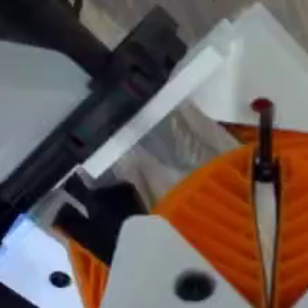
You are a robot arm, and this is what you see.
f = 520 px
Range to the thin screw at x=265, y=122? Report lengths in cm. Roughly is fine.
around 19 centimetres
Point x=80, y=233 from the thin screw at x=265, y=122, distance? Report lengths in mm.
around 113 millimetres
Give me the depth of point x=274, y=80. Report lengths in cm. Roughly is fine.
around 19 centimetres
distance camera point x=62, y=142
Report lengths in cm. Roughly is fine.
around 21 centimetres
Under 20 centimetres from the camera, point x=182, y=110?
nope
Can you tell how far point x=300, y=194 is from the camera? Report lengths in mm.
around 169 millimetres
